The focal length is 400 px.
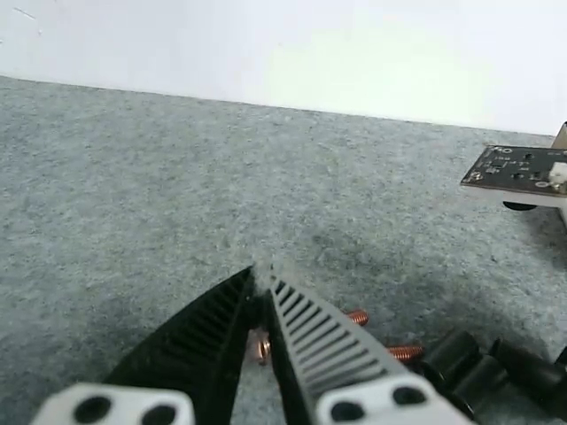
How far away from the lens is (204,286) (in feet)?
0.82

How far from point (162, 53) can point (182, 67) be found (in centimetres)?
2.4

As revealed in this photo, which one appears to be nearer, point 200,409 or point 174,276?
point 200,409

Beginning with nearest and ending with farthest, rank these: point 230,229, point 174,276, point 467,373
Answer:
1. point 467,373
2. point 174,276
3. point 230,229

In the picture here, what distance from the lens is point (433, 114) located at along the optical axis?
0.44 meters

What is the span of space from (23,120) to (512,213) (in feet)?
1.51

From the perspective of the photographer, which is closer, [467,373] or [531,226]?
[467,373]

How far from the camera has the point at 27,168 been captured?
0.34m

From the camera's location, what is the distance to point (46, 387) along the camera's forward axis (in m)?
0.20

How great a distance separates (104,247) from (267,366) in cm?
14.1

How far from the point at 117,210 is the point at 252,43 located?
22.7 cm

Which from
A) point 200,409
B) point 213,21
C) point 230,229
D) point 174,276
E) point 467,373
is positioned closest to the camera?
point 200,409

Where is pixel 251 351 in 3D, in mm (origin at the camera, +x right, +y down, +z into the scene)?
(-17, 72, 208)

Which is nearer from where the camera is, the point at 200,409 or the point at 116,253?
the point at 200,409

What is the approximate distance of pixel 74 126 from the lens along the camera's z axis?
395mm

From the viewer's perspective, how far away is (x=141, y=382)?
79 mm

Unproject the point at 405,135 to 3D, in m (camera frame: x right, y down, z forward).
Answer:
(0.128, -0.082, 0.418)

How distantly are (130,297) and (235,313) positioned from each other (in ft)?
0.51

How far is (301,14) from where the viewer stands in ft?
1.29

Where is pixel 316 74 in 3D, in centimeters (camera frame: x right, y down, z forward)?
(3.6, -14.9, 42.7)

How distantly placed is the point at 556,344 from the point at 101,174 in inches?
13.64

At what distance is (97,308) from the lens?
0.23 metres

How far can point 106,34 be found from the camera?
42.9 centimetres
